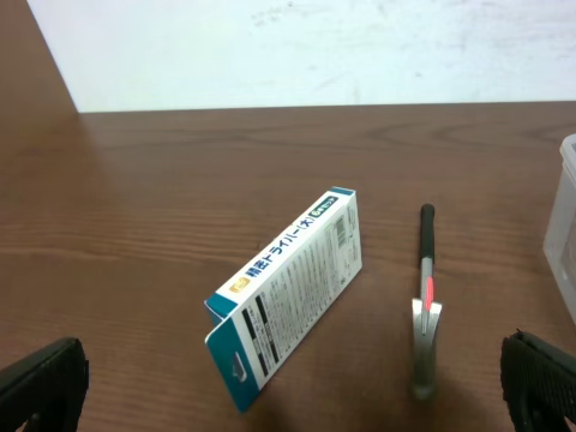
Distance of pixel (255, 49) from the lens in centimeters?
58.1cm
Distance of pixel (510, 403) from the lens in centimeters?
8.6cm
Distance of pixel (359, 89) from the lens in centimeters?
58.5cm
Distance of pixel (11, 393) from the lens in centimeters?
6.9cm
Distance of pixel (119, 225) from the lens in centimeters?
42.2cm
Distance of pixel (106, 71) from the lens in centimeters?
65.4cm
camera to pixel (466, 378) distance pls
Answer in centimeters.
24.1cm
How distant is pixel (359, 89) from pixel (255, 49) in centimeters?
16.7cm
